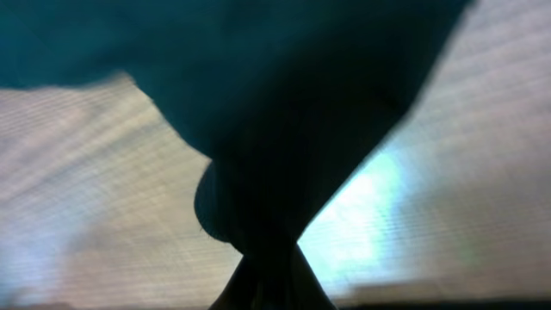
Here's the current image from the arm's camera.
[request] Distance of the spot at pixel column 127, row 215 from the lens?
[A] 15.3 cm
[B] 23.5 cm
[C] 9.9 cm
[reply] B
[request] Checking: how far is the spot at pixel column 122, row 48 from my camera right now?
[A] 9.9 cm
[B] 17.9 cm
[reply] B
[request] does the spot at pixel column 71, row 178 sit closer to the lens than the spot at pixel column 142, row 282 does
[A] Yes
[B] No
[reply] A
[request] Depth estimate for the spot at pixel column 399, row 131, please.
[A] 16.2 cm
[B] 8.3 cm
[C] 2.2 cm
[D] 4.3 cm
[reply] A
